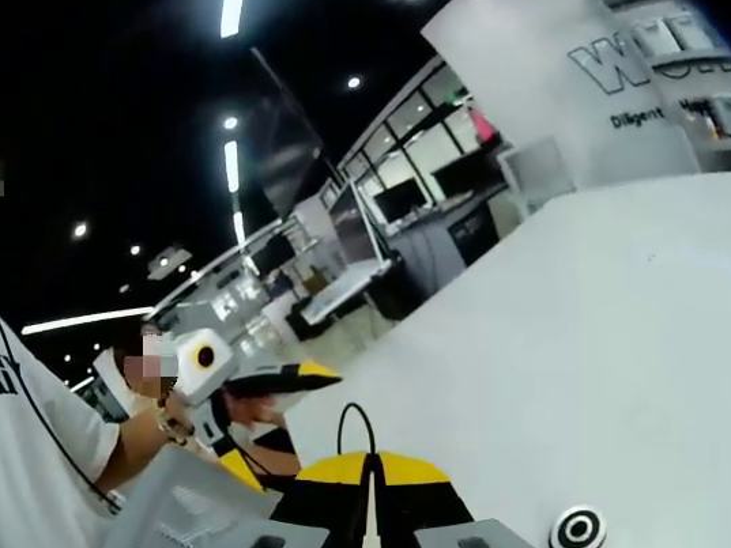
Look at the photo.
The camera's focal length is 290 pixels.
> Which has the lower depth value, the point at (226, 200) or the point at (390, 441)?
The point at (390, 441).
> Give me the direct distance from the point at (226, 200) to the point at (345, 97). Roughly is fine.
2.2 meters.
> Is the point at (345, 97) nearer to the camera than the point at (520, 159), or the other way round?
The point at (520, 159).
> Using depth, how far is the point at (520, 159) from the point at (500, 220)? Roughly is fine.
0.7 meters.
> What distance separates the point at (324, 84) from the camera? Roughly is fine.
2.9 meters.
> How far from the camera would you say the point at (500, 220) is? Roughly is fine.
2.1 meters.
